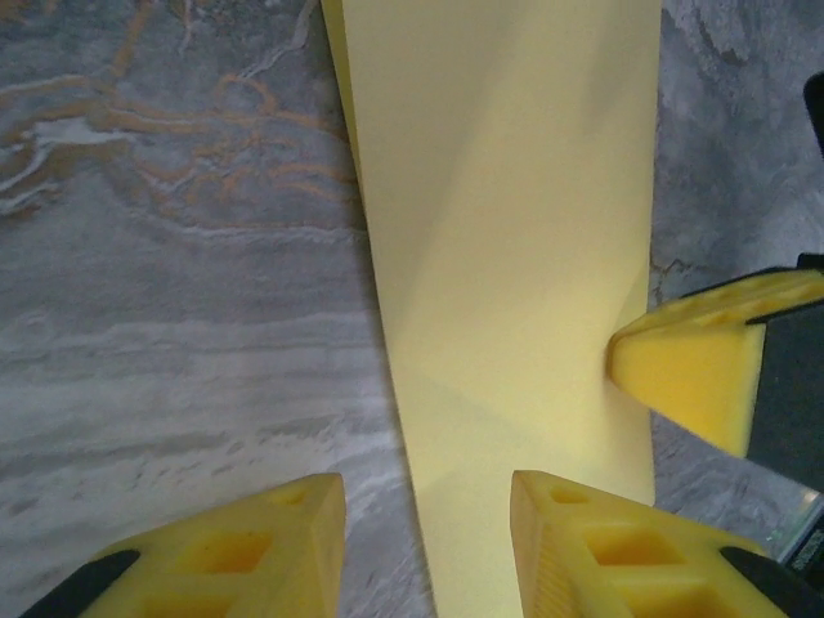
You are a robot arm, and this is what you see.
Are you pointing at the paper located at (502, 243) closely enough that the miss is under 0.7 inches? (yes/no) Answer: No.
How much reach is still needed along the approach axis to get level with the paper located at (502, 243) (inches)? No need to be exact. Say it as you would aloud. Answer: Two inches.
